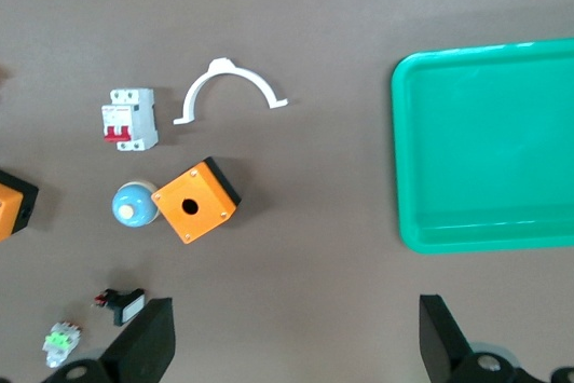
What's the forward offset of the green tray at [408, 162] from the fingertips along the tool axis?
36.7 centimetres
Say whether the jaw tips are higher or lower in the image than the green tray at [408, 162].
lower
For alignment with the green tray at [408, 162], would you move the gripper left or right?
right
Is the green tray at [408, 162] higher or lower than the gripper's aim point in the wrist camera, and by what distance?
up 0.4 centimetres
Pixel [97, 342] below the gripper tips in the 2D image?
yes
